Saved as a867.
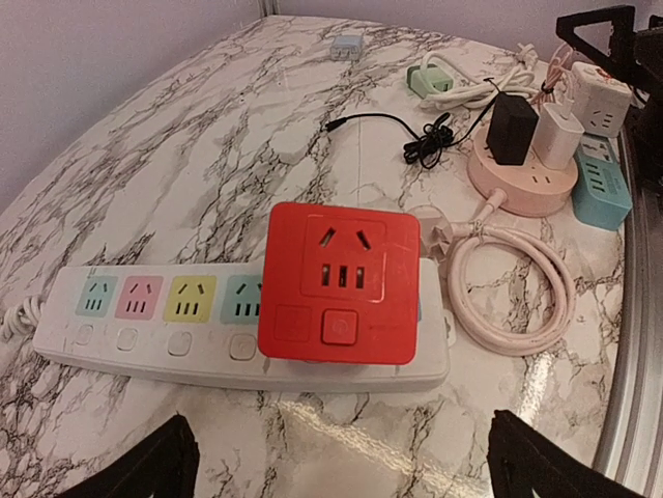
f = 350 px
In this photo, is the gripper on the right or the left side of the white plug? Left.
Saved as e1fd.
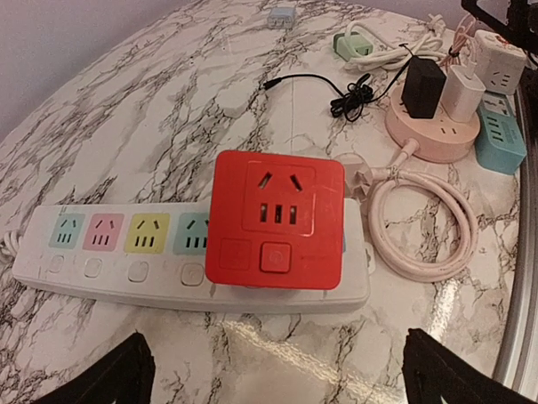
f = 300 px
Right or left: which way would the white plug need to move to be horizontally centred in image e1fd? Left.
